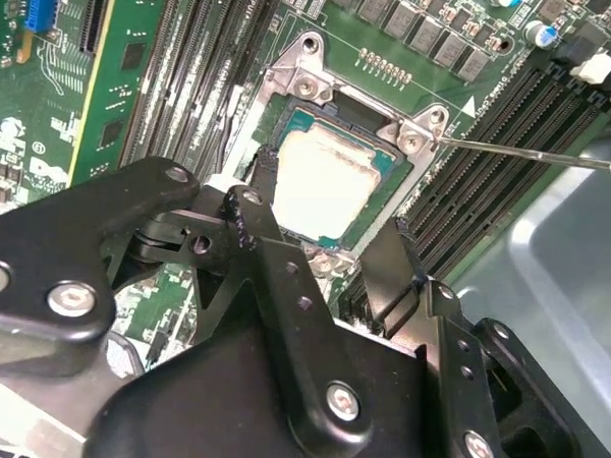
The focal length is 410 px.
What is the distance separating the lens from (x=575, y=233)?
0.161 meters

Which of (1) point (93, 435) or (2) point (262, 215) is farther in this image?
(2) point (262, 215)

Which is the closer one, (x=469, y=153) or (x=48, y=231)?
(x=48, y=231)

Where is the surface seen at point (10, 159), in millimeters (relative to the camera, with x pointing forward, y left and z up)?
(169, 126, 30)

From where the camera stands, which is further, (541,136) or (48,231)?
(541,136)

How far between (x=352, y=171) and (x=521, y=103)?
6.9cm

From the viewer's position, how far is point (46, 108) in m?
0.157

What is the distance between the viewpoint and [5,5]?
117 mm

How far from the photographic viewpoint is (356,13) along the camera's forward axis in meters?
0.137

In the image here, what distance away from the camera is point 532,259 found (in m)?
0.173

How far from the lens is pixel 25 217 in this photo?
6.8cm

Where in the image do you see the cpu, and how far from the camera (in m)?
(328, 179), 0.165 m

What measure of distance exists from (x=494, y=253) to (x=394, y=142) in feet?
0.251

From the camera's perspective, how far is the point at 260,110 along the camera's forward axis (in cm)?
15.6

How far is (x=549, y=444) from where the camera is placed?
0.086m

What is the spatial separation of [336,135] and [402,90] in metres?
0.030

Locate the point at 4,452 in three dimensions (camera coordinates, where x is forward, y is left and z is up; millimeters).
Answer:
(218, 166, -123)

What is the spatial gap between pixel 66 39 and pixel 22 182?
70 millimetres

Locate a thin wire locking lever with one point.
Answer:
(526, 151)
